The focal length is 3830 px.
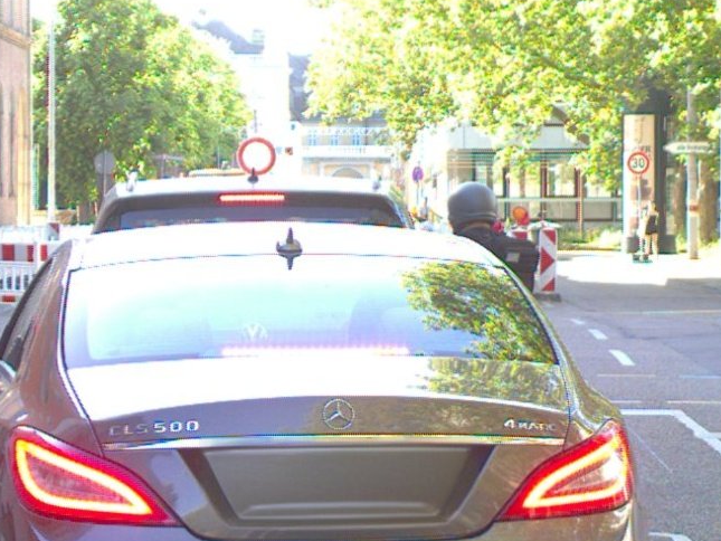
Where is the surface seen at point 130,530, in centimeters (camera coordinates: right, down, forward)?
(-58, 65, 969)

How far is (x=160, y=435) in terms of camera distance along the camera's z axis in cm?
969

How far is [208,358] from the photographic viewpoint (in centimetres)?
1003

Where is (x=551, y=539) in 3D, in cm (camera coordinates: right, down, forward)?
(48, 68, 972)

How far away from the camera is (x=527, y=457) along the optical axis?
9.71m

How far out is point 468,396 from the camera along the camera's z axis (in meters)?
9.84

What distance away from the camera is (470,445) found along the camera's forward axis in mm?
9762

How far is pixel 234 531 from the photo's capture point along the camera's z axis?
380 inches

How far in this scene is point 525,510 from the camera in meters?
9.71

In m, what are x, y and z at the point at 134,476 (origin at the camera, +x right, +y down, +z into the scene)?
(-0.58, 0.52, 9.77)

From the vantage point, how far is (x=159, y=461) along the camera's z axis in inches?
383

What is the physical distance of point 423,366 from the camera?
10.0 metres
